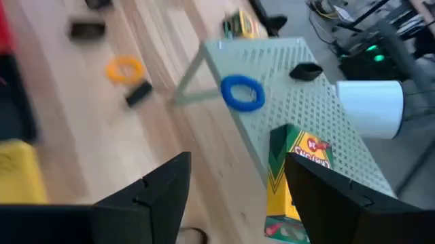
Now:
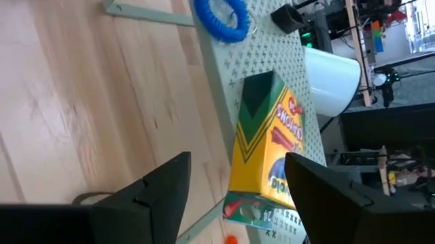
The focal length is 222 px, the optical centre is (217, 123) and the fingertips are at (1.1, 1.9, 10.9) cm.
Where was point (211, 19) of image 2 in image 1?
[233, 101]
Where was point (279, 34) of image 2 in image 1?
[301, 85]
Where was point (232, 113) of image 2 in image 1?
[264, 159]
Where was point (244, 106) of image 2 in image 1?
[271, 153]
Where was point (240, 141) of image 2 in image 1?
[270, 179]
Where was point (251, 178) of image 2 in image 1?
[279, 204]
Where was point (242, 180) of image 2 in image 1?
[274, 207]
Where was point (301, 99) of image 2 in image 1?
[331, 135]
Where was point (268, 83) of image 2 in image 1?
[284, 133]
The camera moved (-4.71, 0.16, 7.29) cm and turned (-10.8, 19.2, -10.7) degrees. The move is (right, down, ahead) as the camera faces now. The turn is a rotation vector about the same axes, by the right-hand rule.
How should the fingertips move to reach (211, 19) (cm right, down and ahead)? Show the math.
Same point in image 1: (233, 101)
Lens distortion: small
Corrected for the turn = (233, 101) rotated by (10.8, -19.2, 10.7) degrees = (165, 52)
Disparity in x = 165 - 211 = -46 px
Pixels from centre = 165 - 217 = -52 px
Depth = (focal length * move right - pixels from centre * move ahead) / disparity = (222 * (-4.71) - (-52) * 7.29) / (-46) = (-1045.62 - (-379.08)) / (-46) = -666.54 / (-46) = 14.5 cm
Right of the camera = (x - centre x) * depth / focal length = (211 - 217) * 14.5 / 222 = -0.4 cm
Down from the camera = (y - centre y) * depth / focal length = (19 - 123) * 14.5 / 222 = -6.8 cm
From the fingertips = (right, down, depth) - fingertips = (-0.4, -6.8, 14.5) - (1.1, 1.9, 10.9) = (-1.5, -8.7, 3.6) cm
Would the fingertips close on that exact spot? no
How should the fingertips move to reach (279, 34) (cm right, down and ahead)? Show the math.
Same point in image 1: (301, 85)
Lens distortion: small
Corrected for the turn = (301, 85) rotated by (10.8, -19.2, 10.7) degrees = (234, 54)
Disparity in x = 234 - 279 = -45 px
Pixels from centre = 234 - 217 = 17 px
Depth = (focal length * move right - pixels from centre * move ahead) / disparity = (222 * (-4.71) - 17 * 7.29) / (-45) = (-1045.62 - 123.93) / (-45) = -1169.55 / (-45) = 26.0 cm
Right of the camera = (x - centre x) * depth / focal length = (279 - 217) * 26.0 / 222 = 7.3 cm
Down from the camera = (y - centre y) * depth / focal length = (34 - 123) * 26.0 / 222 = -10.4 cm
From the fingertips = (right, down, depth) - fingertips = (7.3, -10.4, 26.0) - (1.1, 1.9, 10.9) = (6.2, -12.3, 15.1) cm
Would the fingertips close on that exact spot? no
